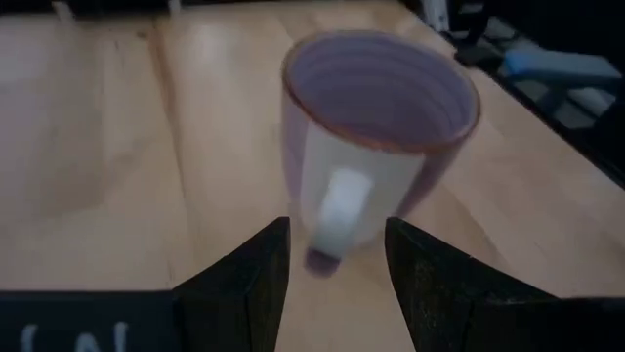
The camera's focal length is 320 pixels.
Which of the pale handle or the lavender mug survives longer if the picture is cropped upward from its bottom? the lavender mug
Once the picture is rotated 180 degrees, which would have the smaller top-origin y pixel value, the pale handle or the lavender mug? the pale handle
